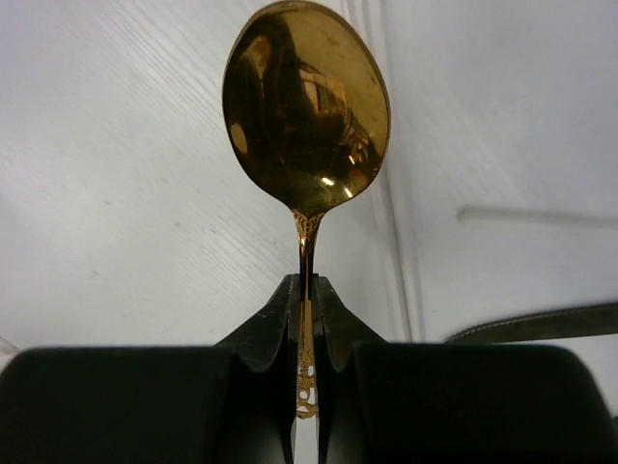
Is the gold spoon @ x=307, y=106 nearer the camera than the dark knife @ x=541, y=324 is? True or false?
True.
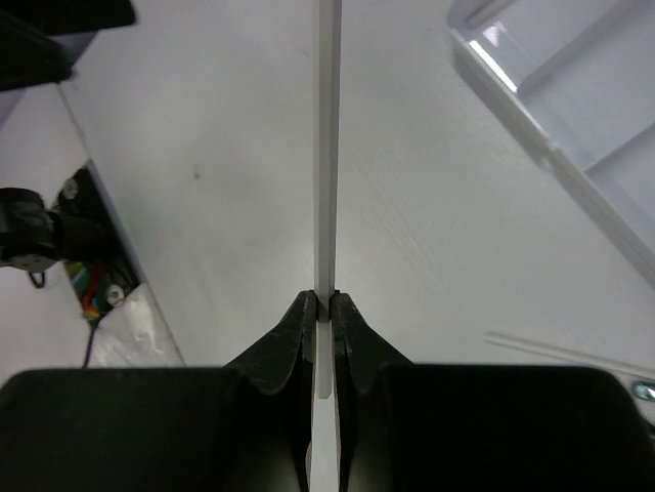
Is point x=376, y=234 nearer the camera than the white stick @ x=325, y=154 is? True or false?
False.
